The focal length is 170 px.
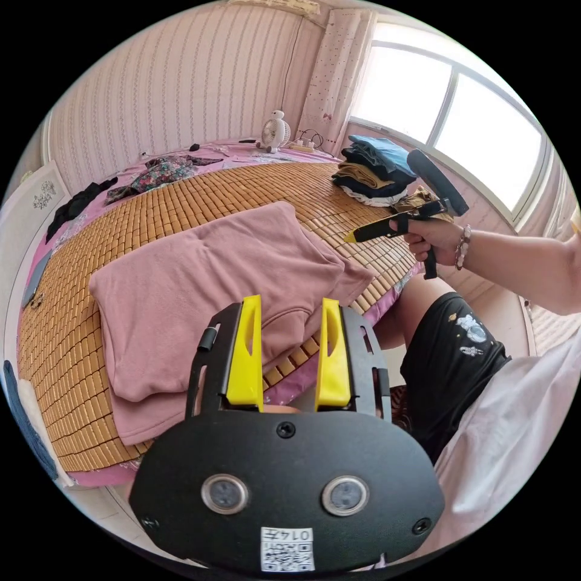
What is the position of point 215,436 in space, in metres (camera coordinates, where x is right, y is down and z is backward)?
(-0.026, 0.046, -0.041)

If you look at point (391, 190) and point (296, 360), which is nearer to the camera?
point (296, 360)

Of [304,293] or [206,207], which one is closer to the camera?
[304,293]

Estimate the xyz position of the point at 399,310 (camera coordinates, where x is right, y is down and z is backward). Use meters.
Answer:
(0.287, 0.040, -0.410)

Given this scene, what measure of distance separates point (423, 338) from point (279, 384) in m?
0.290

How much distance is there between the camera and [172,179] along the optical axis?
555mm

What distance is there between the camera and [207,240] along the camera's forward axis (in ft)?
1.038

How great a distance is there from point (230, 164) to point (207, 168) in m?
0.128

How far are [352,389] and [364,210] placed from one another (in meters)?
0.677

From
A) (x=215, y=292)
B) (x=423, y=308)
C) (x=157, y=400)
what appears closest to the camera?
(x=157, y=400)

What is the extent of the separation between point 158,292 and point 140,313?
0.048 metres

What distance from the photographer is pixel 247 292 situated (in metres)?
0.269

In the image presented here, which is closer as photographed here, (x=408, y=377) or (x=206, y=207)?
(x=408, y=377)

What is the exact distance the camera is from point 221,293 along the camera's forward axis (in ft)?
0.857

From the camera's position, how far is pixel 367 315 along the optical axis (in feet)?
1.119

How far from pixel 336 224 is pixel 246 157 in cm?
82.5

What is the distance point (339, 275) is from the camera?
0.331 m

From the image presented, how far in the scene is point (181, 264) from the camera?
0.881ft

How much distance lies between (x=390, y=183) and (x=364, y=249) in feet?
1.332

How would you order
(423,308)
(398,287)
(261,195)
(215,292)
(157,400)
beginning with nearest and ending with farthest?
(157,400) → (215,292) → (423,308) → (398,287) → (261,195)

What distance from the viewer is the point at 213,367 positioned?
0.229 feet

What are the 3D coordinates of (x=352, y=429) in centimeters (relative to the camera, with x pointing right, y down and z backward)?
(2.0, 4.5, -4.5)

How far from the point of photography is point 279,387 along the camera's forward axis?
233mm
